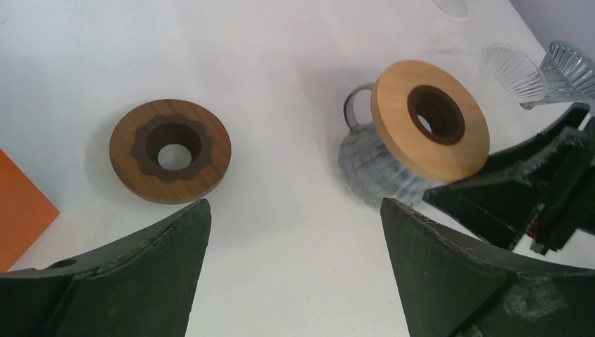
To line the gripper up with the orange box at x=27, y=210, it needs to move 0.180 metres to the left.
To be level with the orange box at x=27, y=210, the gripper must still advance 0.025 metres.
